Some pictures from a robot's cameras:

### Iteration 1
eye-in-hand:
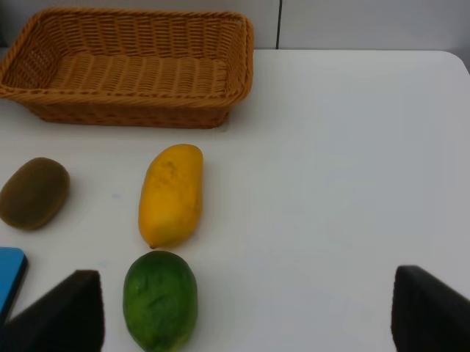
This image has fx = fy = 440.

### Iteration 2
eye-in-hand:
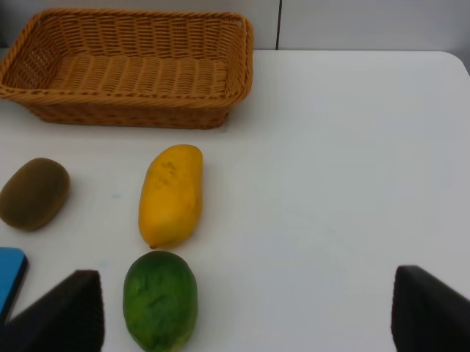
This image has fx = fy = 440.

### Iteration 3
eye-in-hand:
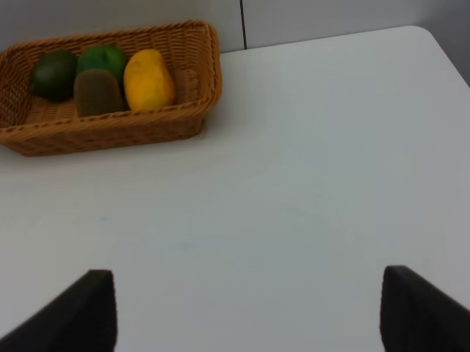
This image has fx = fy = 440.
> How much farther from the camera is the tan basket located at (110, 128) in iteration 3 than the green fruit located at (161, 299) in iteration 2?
14.4 cm
